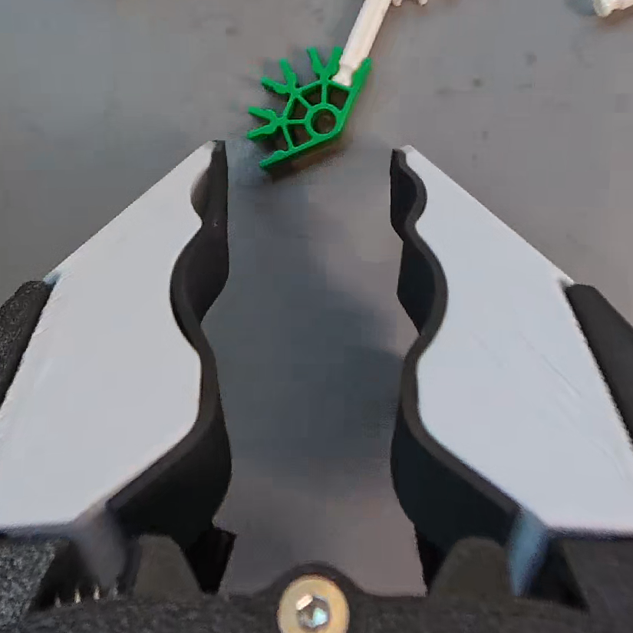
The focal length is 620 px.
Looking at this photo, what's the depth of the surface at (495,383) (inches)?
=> 3.2 in
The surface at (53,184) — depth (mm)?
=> 164 mm
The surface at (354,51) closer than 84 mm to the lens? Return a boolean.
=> False
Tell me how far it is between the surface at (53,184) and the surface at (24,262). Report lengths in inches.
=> 0.9 in
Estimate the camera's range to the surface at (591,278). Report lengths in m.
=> 0.148 m
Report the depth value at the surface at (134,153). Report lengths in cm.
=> 16.0 cm
